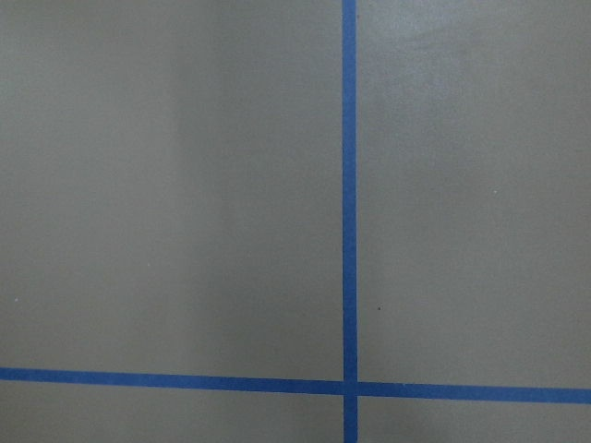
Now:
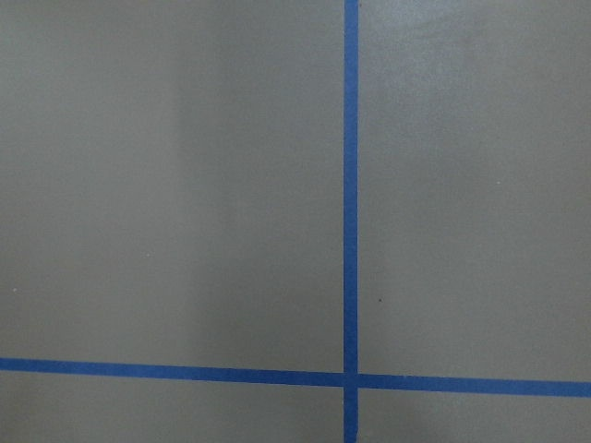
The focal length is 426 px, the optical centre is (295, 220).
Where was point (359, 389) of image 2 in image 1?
[359, 397]
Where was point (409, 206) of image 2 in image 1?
[407, 215]
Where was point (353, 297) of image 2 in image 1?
[352, 306]
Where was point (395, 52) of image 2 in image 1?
[393, 63]
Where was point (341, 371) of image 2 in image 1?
[341, 379]
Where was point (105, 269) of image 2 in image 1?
[106, 279]
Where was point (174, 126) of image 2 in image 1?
[175, 137]
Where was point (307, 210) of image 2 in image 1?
[306, 220]
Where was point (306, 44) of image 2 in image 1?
[304, 56]
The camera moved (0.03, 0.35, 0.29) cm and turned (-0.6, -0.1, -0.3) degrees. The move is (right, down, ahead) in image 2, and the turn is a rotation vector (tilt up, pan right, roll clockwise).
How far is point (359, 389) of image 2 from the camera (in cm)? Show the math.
In image 1: (359, 397)
Lens distortion: small
Corrected for the turn = (359, 397) rotated by (0.6, 0.1, 0.3) degrees = (359, 392)
Disparity in y = 392 - 389 = 3 px, too small to triangulate
Estimated depth ~ 30.3 cm
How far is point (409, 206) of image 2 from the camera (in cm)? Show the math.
In image 1: (407, 215)
Lens distortion: small
Corrected for the turn = (407, 215) rotated by (0.6, 0.1, 0.3) degrees = (408, 211)
Disparity in y = 211 - 206 = 5 px, too small to triangulate
Estimated depth ~ 30.2 cm
